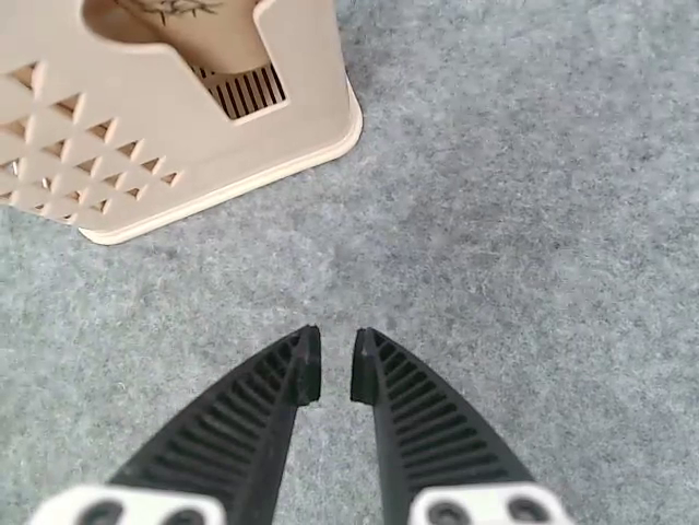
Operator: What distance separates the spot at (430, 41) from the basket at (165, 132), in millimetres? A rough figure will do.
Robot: 134
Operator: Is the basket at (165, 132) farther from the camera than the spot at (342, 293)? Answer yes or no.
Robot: No.
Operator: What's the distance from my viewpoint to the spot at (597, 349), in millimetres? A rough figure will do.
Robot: 204
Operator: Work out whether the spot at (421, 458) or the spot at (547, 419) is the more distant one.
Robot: spot at (547, 419)
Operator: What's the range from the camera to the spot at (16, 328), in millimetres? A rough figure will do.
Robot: 231
